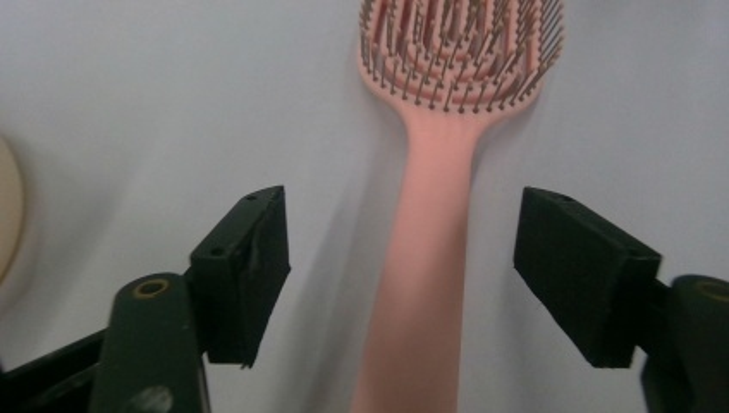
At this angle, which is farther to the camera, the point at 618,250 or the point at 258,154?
the point at 258,154

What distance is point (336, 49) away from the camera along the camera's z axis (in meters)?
0.15

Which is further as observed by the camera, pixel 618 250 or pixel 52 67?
pixel 52 67

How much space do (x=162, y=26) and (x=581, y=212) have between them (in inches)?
6.95

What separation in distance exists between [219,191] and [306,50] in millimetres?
68

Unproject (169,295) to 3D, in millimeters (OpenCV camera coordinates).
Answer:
(-33, 15, 63)

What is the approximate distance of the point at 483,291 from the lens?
12.8 centimetres

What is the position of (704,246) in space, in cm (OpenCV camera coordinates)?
(11.8, 1.4, 12.8)

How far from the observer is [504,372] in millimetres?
121

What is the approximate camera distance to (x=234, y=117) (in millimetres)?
149

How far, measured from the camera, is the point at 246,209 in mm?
83

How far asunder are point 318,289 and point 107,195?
9.1 cm

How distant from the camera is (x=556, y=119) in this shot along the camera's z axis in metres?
0.14

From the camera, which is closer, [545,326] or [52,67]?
[545,326]

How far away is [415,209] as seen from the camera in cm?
11.2

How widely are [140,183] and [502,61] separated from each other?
14.1 cm

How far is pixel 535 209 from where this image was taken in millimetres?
91

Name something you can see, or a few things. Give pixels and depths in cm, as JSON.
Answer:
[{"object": "handle", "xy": [425, 258], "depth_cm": 10.7}]
